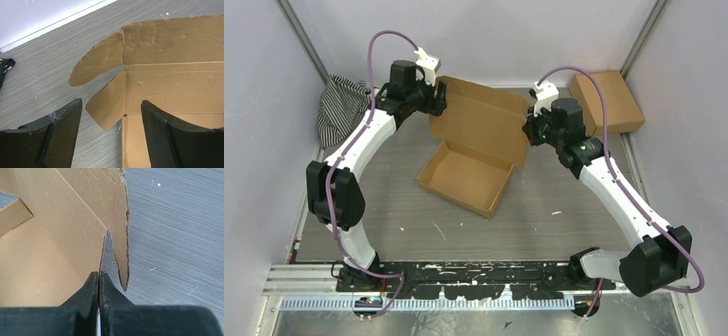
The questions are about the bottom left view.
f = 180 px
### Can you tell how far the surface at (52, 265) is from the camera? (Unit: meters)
0.374

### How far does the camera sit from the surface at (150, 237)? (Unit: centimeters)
40.4

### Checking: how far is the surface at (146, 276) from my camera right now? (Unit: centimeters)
38.3

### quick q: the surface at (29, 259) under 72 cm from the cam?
yes

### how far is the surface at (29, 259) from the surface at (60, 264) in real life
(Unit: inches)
2.9

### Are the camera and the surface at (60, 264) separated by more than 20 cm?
yes

